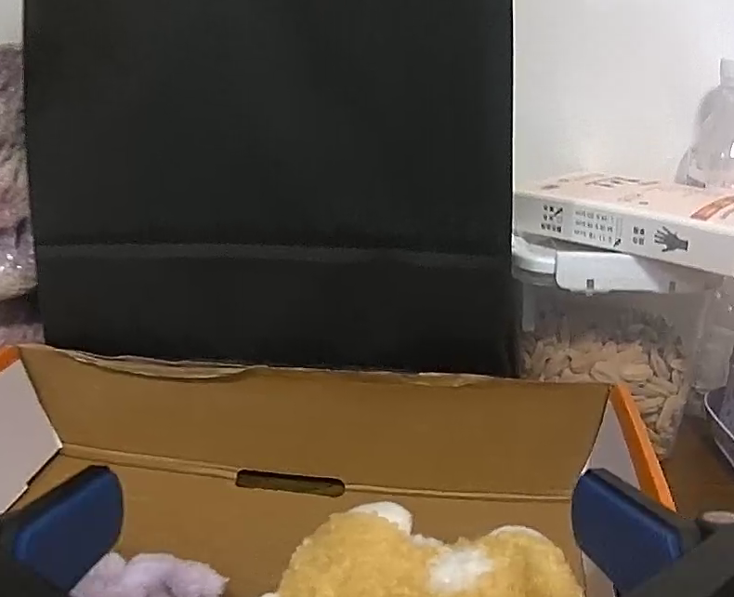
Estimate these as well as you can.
1. How far does the surface at [676, 332] lie from the point of view of this shot?
Options: 0.342 m | 0.229 m
0.342 m
2. Under 0.04 m from the camera, the surface at [692, 582]?
Options: Yes | No
No
3. The surface at [296, 590]: more than 0.5 m from the lens or not?
Options: No | Yes
No
4. Determine the distance from the surface at [373, 34] to the surface at [692, 582].
Options: 0.127 m | 0.271 m
0.271 m
